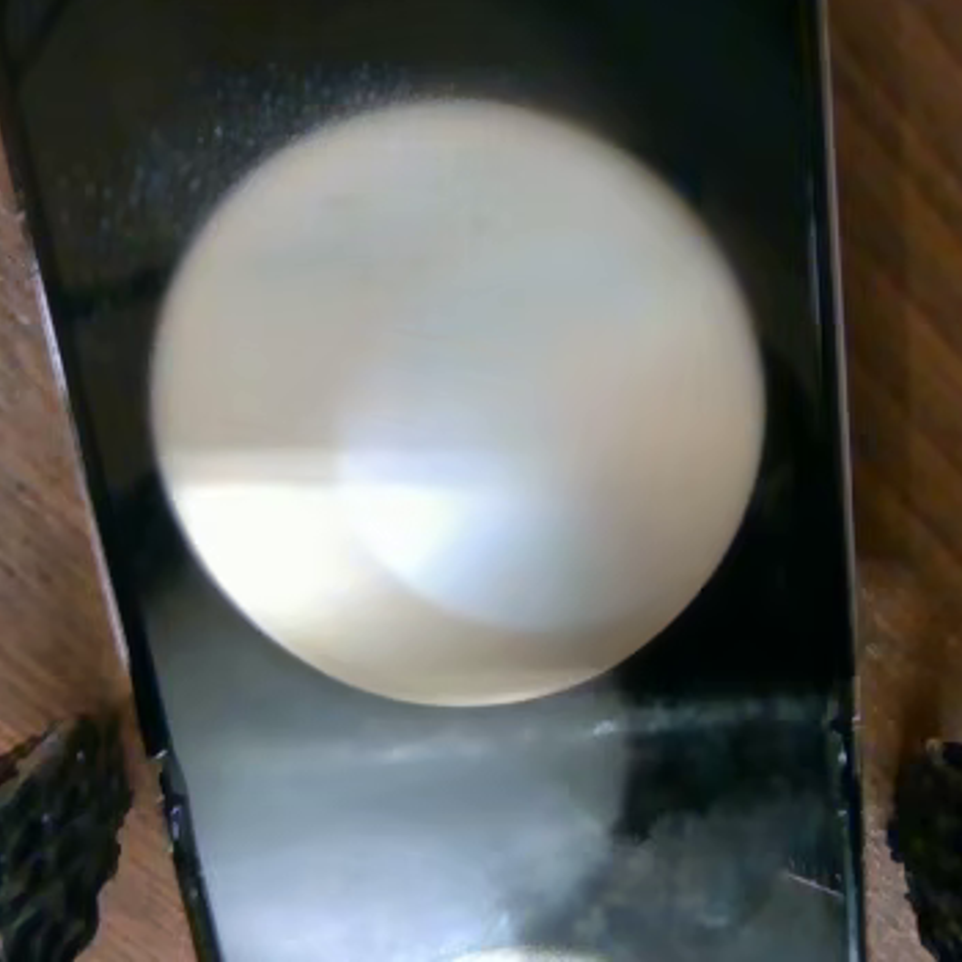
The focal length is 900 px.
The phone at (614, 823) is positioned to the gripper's right.
